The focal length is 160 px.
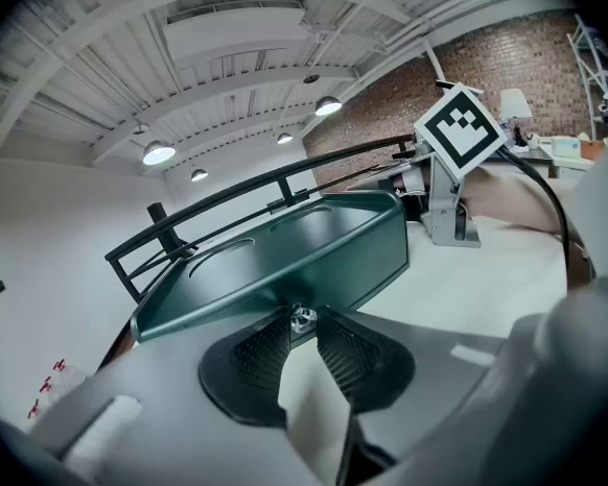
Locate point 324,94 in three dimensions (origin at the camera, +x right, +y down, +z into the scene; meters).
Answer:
(0.557, -3.659, 2.963)

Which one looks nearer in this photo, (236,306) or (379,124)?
(236,306)

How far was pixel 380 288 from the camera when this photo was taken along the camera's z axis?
13.0cm

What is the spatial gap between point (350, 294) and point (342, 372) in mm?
56

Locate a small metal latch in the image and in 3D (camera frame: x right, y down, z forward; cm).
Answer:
[300,317], at (-0.2, 5.3, 10.7)

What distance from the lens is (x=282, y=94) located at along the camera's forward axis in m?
2.575

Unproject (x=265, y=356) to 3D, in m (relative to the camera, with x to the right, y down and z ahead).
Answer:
(-0.020, 0.063, 0.076)

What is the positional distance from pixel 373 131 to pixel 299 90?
1.818 m

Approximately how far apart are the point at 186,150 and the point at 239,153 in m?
1.708

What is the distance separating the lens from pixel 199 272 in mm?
136

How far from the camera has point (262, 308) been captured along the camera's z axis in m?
0.099

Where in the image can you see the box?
(294, 250)

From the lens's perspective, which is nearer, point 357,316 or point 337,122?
point 357,316

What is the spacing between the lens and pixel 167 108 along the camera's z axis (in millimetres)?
1398

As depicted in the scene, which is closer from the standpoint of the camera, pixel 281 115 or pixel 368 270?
pixel 368 270

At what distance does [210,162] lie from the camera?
3.959m

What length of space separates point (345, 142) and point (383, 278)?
4.223m

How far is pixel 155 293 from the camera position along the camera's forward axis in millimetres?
104

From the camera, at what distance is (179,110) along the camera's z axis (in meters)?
1.501
